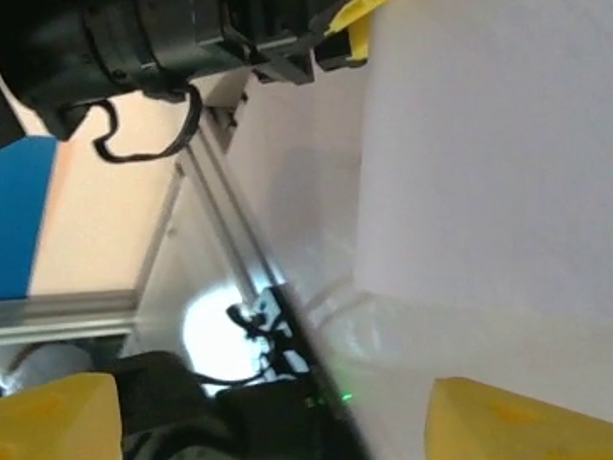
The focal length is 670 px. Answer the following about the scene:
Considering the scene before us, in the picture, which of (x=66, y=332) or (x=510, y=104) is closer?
(x=510, y=104)

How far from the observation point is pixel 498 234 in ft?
0.82

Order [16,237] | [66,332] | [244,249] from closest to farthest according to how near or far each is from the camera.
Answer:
[244,249] → [16,237] → [66,332]

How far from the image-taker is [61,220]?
26.55 inches

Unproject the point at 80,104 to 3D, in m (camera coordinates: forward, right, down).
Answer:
(0.295, -0.103, -0.058)

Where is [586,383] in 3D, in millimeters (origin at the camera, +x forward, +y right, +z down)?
(297, 119, 64)

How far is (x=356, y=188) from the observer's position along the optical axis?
43.1cm

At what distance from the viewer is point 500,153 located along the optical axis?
247 millimetres

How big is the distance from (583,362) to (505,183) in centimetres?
10.0

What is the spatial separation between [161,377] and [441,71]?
0.25 meters

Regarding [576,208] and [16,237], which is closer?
[576,208]

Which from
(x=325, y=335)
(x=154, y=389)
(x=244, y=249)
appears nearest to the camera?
(x=154, y=389)

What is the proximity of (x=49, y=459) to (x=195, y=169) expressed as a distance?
0.59m

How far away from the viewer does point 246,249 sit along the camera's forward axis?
1.845 ft

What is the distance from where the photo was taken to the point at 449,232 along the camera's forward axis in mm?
259

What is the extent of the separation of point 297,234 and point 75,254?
1.094 ft

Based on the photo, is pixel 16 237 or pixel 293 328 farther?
pixel 16 237

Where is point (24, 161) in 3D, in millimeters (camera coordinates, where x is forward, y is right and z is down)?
(602, -263, -64)

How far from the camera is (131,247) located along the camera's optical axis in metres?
0.75

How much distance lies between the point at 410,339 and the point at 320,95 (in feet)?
0.58

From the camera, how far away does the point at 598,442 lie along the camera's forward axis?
0.249 ft

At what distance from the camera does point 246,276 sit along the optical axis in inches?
22.20

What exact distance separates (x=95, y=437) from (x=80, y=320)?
71.3 cm
